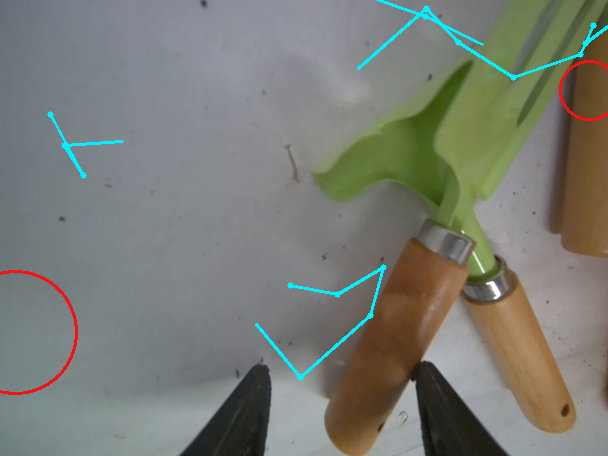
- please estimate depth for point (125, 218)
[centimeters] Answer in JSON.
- {"estimate_cm": 8.5}
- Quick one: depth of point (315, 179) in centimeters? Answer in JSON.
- {"estimate_cm": 8.7}
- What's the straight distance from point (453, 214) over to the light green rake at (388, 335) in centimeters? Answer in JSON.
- {"estimate_cm": 4.3}
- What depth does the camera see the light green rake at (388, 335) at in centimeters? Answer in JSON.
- {"estimate_cm": 8.4}
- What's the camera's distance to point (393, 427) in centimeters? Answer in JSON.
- {"estimate_cm": 11.9}
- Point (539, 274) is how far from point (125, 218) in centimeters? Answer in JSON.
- {"estimate_cm": 16.7}
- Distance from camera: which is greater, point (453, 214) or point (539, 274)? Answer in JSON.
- {"estimate": "point (539, 274)"}
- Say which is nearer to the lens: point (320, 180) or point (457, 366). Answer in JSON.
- {"estimate": "point (320, 180)"}
